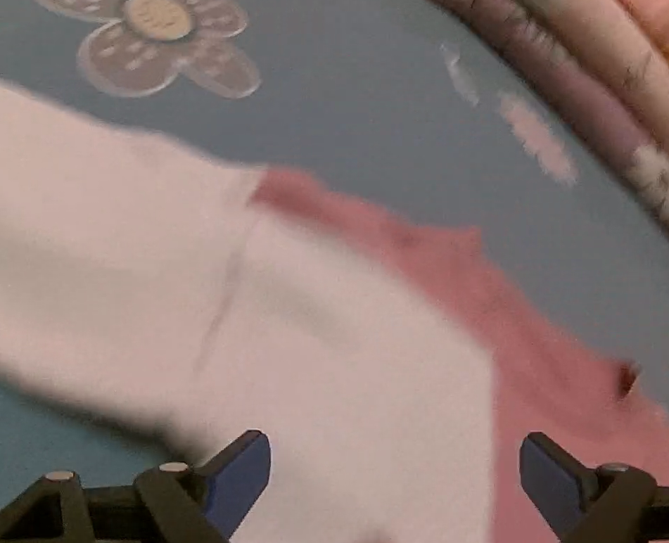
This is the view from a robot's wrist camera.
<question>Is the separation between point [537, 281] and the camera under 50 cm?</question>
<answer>yep</answer>
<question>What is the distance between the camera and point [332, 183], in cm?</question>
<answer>32 cm</answer>
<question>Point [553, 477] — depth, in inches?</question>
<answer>4 in</answer>
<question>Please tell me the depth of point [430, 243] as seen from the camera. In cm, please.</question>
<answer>32 cm</answer>
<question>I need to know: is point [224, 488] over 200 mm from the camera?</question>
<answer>nope</answer>
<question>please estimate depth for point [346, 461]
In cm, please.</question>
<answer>21 cm</answer>
